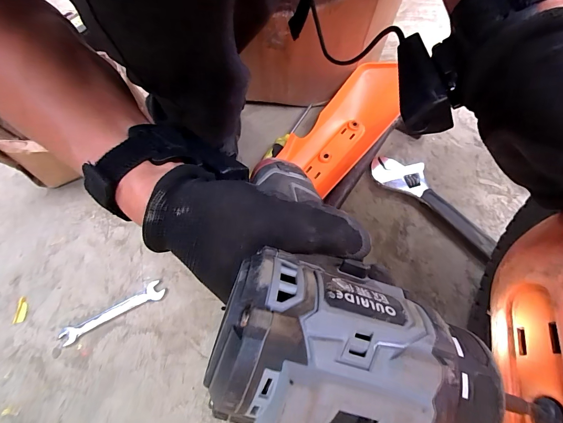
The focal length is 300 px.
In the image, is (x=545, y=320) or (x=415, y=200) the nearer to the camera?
(x=545, y=320)

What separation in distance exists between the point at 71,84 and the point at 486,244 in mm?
475

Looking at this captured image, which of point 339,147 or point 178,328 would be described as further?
point 339,147

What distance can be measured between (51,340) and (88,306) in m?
0.053

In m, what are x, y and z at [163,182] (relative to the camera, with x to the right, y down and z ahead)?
(-0.065, -0.016, 0.163)

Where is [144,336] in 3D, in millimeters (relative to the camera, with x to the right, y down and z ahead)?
(-171, 156, 371)

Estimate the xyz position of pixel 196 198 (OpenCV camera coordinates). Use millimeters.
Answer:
(-45, -7, 158)

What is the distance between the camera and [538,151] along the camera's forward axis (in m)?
0.144

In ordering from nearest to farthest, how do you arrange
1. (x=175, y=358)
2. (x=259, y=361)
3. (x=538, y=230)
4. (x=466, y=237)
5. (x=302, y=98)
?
(x=259, y=361), (x=538, y=230), (x=175, y=358), (x=466, y=237), (x=302, y=98)

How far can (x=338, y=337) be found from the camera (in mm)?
96

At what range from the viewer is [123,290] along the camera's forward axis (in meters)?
0.398

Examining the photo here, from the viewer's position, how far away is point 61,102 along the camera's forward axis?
0.615 ft

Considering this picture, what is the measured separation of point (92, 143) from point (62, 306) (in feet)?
1.053

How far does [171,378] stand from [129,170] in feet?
0.938

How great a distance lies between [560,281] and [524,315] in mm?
26

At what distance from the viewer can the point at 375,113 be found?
493 millimetres

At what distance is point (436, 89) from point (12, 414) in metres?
0.530

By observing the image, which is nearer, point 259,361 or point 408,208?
point 259,361

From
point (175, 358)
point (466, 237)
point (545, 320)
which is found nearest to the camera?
point (545, 320)

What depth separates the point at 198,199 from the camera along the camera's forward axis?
15.8 centimetres

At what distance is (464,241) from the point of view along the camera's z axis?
40.6 centimetres

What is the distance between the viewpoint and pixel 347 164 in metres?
0.472

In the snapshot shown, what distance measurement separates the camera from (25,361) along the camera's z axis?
364 millimetres
